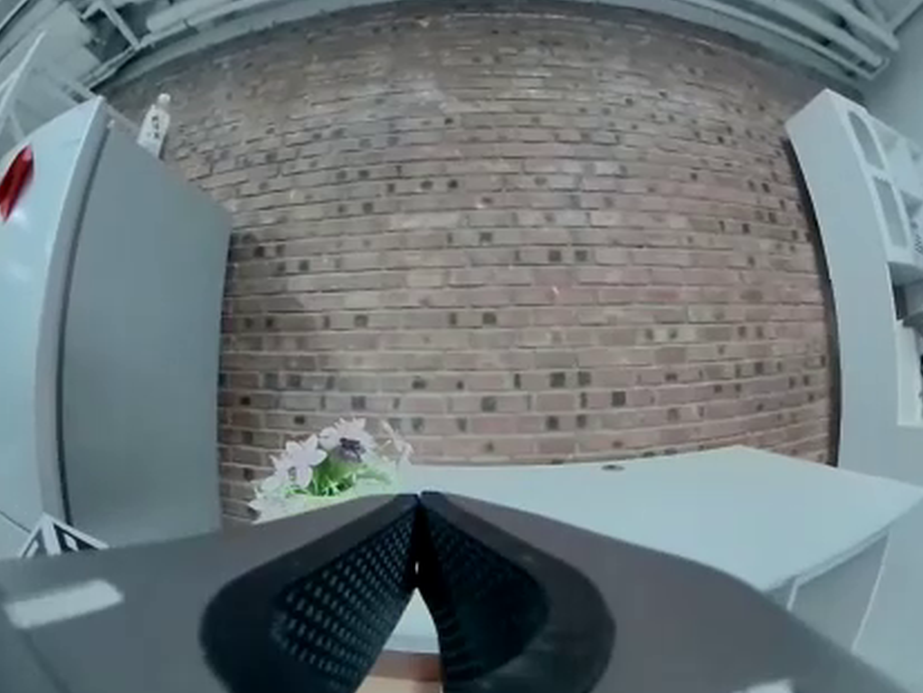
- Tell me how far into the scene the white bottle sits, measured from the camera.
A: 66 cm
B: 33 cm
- A: 66 cm
